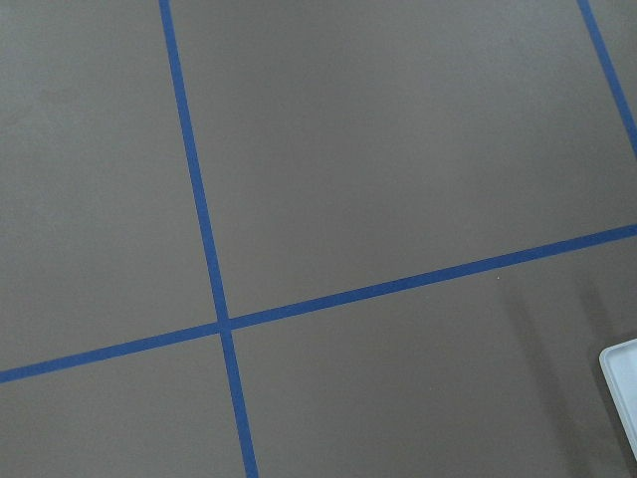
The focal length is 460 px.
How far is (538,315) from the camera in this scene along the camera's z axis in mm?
396

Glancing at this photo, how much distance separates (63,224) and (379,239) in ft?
0.950

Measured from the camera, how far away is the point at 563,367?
388 mm

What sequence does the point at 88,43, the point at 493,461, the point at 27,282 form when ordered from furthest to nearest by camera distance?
the point at 88,43
the point at 27,282
the point at 493,461

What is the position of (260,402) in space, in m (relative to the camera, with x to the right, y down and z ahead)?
(-0.050, 0.136, 0.392)

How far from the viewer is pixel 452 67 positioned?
43.7 centimetres

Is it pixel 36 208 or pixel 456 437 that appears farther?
pixel 36 208

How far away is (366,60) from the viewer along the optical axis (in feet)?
1.449

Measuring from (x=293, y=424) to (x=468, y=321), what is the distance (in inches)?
6.79

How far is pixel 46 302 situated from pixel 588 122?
0.518 meters

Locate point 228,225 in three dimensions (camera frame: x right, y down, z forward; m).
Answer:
(-0.082, -0.015, 0.419)

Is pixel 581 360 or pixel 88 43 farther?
pixel 88 43

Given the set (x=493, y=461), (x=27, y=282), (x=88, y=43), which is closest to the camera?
(x=493, y=461)

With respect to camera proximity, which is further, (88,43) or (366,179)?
(88,43)

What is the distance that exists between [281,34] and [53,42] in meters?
0.227

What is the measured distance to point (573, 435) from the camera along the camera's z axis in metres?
0.378

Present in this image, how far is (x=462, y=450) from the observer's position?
379mm

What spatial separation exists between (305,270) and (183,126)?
179mm

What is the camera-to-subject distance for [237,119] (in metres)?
0.436

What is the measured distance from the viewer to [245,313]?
15.95 inches

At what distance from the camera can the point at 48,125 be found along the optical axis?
0.442 m

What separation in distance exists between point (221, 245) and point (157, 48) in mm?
208

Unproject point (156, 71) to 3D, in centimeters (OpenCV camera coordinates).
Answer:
(-15.7, -16.5, 44.8)
